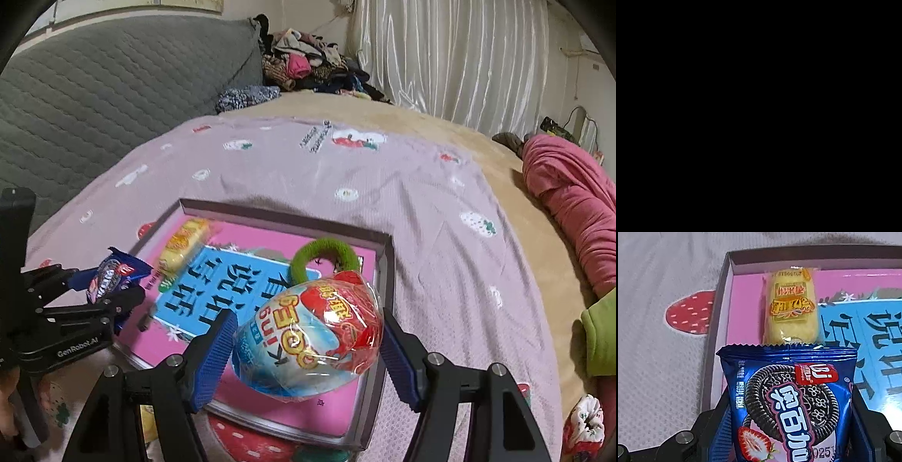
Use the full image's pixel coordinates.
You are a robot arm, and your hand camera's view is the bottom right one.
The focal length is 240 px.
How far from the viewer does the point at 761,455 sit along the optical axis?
93 millimetres

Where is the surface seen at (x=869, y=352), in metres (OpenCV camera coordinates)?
(0.088, 0.006, 0.184)

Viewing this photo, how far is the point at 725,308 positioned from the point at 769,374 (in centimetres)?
11.9

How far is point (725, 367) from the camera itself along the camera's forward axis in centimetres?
11.7

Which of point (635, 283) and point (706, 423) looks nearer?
point (706, 423)

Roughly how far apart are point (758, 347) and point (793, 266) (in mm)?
154

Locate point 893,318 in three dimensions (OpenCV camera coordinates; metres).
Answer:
(0.122, -0.024, 0.199)

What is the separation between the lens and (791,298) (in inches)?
7.49

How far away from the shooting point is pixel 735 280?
0.243 metres

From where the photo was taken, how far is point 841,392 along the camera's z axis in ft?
0.333

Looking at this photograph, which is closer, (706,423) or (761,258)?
(706,423)

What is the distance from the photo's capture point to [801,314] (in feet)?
0.597

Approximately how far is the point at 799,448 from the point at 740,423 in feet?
0.086

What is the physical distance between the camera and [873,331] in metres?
0.194

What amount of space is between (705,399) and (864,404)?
0.097 metres

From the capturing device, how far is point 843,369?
4.24 inches

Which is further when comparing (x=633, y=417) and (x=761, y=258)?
(x=761, y=258)

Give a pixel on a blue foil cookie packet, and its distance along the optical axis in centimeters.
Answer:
[787,412], 10.0 centimeters
